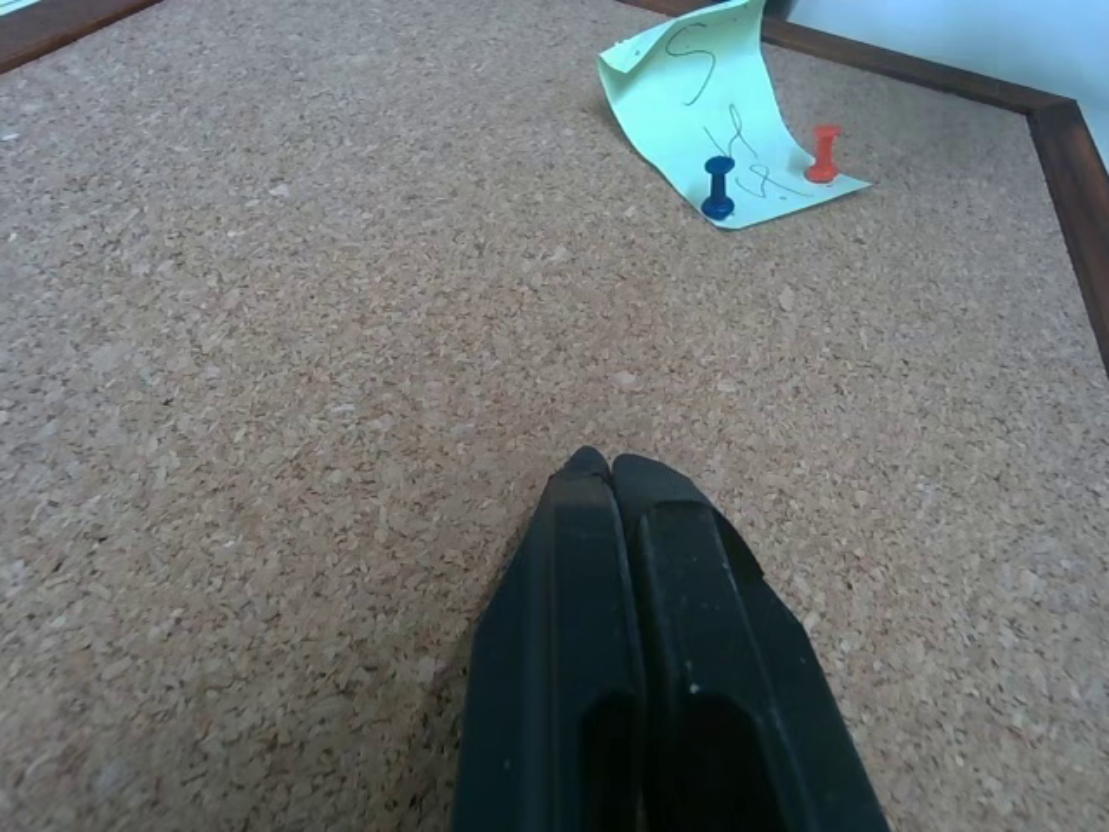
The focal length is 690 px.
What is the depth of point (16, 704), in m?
0.08
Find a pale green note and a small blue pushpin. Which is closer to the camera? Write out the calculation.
Pale green note: at (687, 82), depth ≈ 18.8 cm
Small blue pushpin: at (718, 207), depth ≈ 15.9 cm
Comparison: 15.9 < 18.8
Closer: small blue pushpin
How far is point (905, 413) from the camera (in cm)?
12.7
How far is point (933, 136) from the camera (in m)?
0.21
